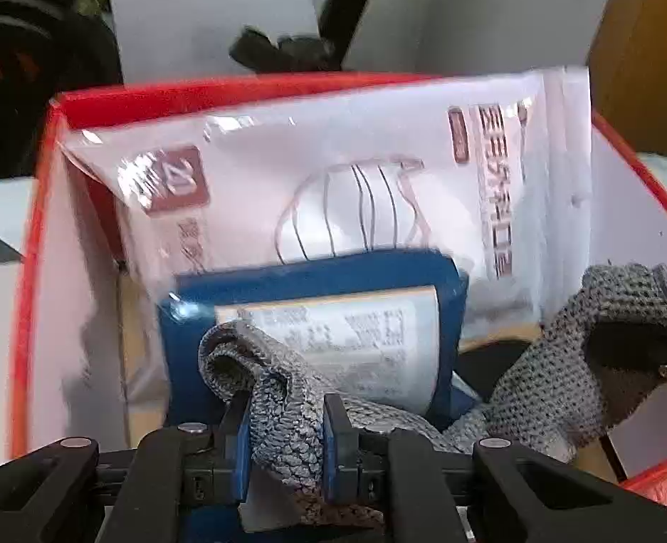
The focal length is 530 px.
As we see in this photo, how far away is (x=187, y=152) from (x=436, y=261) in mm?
122

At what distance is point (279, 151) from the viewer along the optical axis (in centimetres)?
24.9

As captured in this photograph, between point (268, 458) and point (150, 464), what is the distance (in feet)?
0.18

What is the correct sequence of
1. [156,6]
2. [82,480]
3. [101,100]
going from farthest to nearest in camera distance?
1. [156,6]
2. [101,100]
3. [82,480]

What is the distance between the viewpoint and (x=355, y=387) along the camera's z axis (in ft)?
0.69

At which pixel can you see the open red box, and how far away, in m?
(38, 239), 0.172 m

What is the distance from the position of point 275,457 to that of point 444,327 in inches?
4.46

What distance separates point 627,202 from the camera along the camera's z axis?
0.27 m

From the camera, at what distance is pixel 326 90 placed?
26.5 cm

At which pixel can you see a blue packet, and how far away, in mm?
[330,326], 208 mm

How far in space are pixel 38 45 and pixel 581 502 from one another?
863mm

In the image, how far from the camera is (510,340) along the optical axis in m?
0.30

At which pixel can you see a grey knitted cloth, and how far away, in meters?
(544, 404), 0.192 meters

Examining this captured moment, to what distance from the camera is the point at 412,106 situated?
0.880 feet

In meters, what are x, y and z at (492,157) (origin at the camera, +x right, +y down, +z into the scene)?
(0.090, -0.064, 0.285)

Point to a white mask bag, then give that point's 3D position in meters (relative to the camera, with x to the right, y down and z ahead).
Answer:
(366, 196), at (0.017, -0.037, 0.264)

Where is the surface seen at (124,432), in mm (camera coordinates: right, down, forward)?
(-100, 78, 235)

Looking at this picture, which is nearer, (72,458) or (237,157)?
(72,458)

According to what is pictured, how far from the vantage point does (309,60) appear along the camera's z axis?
2.174 ft

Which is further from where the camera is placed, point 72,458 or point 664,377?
point 664,377

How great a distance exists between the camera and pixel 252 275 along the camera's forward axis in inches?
8.45
